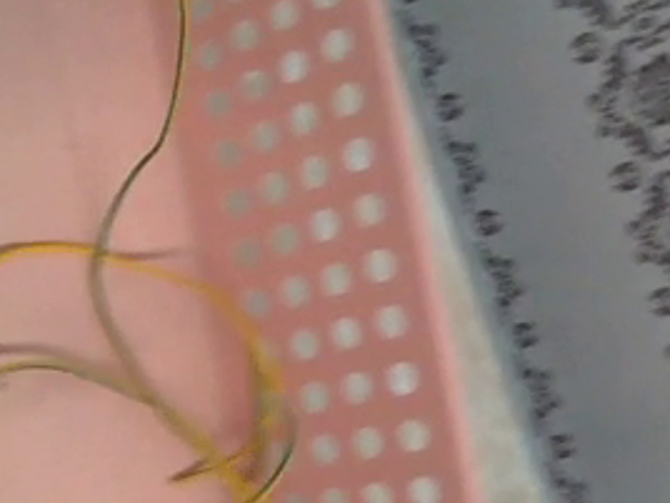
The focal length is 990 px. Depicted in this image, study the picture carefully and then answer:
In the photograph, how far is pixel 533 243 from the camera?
0.472 meters

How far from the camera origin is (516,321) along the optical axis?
0.486 m

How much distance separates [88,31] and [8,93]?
3.5 centimetres

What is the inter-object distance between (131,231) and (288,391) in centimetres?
6.4

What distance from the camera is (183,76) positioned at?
12.02 inches

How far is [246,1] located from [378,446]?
5.18 inches

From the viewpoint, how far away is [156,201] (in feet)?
0.969

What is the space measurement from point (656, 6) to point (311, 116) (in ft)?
0.684

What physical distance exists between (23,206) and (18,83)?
0.034 meters

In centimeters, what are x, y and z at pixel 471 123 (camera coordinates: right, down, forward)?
(6.7, -6.1, 47.9)

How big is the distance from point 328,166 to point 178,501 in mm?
103

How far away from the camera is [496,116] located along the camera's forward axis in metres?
0.470

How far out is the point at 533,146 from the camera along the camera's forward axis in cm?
46.2

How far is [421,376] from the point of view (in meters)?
0.248

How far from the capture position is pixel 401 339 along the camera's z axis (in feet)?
0.829

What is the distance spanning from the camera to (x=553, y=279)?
0.469 m

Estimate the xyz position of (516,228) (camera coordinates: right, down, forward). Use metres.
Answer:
(0.089, -0.011, 0.477)

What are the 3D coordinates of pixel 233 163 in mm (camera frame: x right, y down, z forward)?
(-29, -25, 293)
